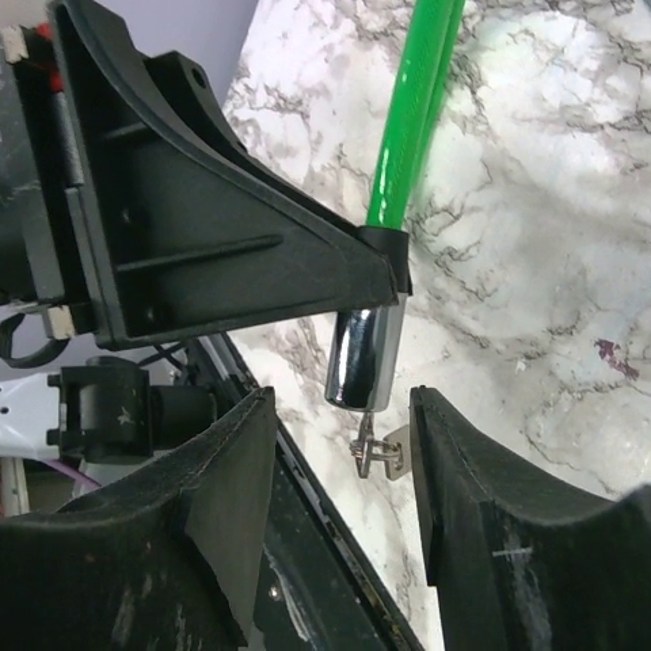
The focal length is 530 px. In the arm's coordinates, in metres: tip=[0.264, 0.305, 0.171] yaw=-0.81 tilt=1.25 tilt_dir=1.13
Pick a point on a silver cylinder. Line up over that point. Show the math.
Silver cylinder: at (366, 338)
Where the gripper would land: (600, 414)
Error right in the picture ≈ -0.004 m
Error up in the picture ≈ 0.019 m
Picture right, in the arm's axes = (cos(yaw), sin(yaw)) = (cos(-0.81), sin(-0.81)) = (0.689, -0.724)
Picture up, in the arm's axes = (-sin(yaw), cos(yaw)) = (0.724, 0.689)
Move = error right × picture right + error up × picture up = -0.004 × (0.689, -0.724) + 0.019 × (0.724, 0.689) = (0.011, 0.016) m
Goal = tip + move = (0.264, 0.305) + (0.011, 0.016) = (0.275, 0.321) m
Distance to move = √(0.011² + 0.016²) = 0.019 m
Lined up before moving (within 0.02 m)? 0.019 < 0.02, so yes
